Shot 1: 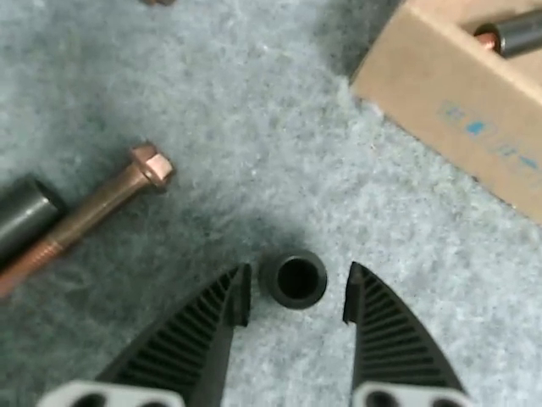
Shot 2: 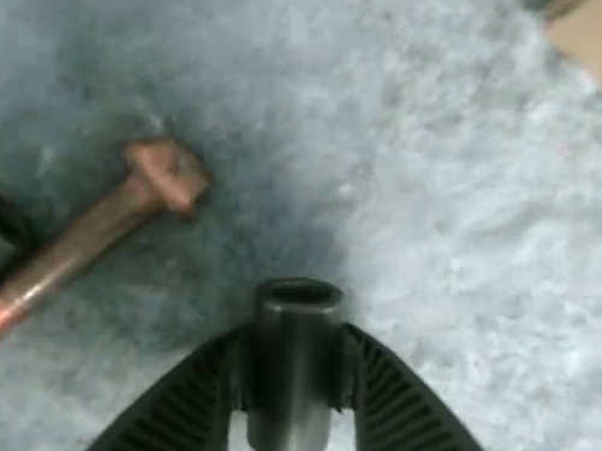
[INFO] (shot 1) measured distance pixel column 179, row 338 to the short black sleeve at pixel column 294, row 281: 5cm
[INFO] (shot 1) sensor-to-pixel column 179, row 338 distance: 9cm
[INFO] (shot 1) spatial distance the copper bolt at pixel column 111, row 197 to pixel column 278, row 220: 6cm
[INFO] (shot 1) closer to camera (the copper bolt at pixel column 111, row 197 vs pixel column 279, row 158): the copper bolt at pixel column 111, row 197
